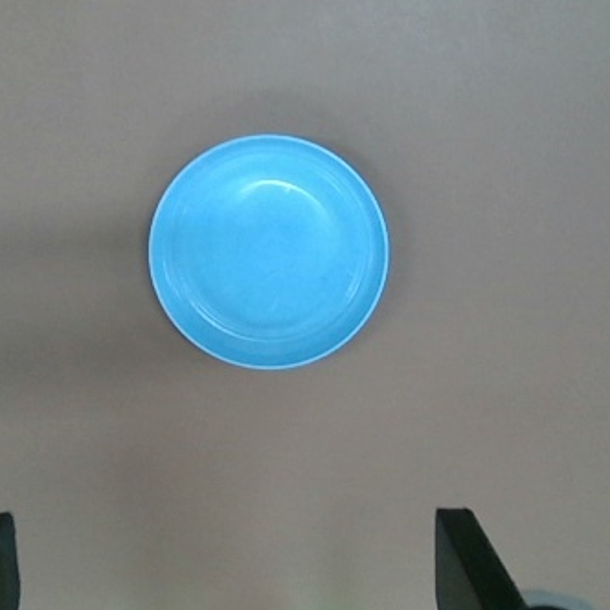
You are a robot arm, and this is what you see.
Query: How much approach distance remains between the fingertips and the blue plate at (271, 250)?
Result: 44.6 cm
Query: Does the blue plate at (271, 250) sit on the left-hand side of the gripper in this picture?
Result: no
